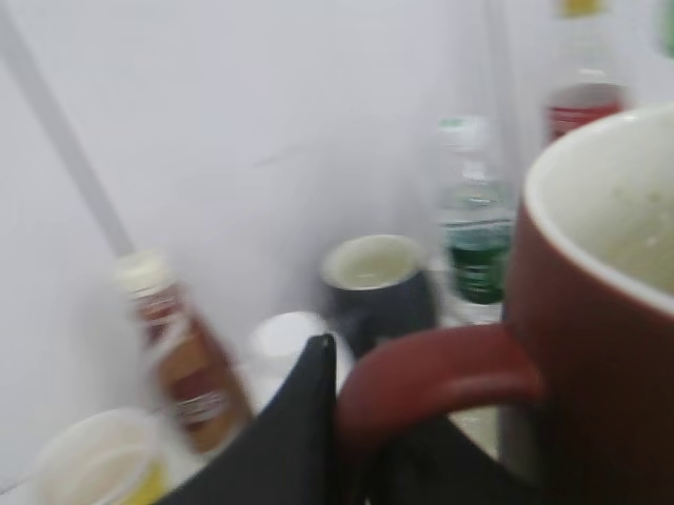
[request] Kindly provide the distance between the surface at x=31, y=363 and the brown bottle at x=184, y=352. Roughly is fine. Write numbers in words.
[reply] Thirteen centimetres.
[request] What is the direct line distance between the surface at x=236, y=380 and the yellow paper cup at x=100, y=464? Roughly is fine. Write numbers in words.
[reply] Ten centimetres.
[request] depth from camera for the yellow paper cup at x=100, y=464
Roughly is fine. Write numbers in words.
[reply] Thirty-three centimetres.
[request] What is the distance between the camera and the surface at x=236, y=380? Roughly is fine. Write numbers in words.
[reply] Thirty-seven centimetres.
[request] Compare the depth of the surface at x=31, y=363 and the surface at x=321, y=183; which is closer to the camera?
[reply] The surface at x=31, y=363.
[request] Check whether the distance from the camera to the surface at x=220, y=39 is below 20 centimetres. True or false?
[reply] False.
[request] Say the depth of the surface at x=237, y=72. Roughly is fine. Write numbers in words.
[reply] Forty centimetres.
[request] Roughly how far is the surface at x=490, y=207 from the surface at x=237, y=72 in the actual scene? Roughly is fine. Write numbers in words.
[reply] Twenty-two centimetres.
